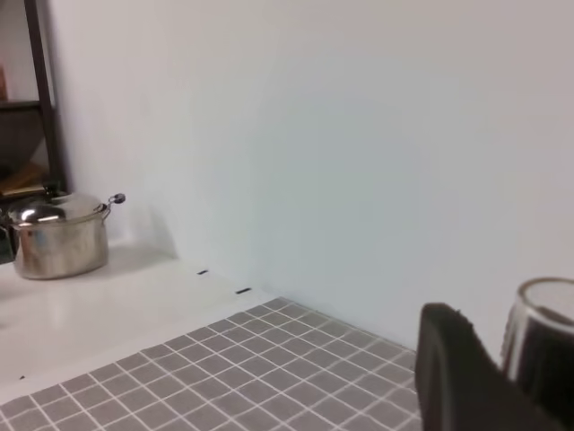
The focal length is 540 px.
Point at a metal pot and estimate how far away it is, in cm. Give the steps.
Position in the image: (56, 231)
Edges: (64, 195), (64, 277)
Span in pixels = 277 - 195 = 82 px
Real span ~ 18.4 cm
Distance from the camera = focal length * real span / span in pixels = 540 * 18.4 / 82 = 121.2 cm
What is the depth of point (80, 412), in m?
0.664
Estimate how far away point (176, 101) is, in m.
1.128
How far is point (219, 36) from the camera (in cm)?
97.5
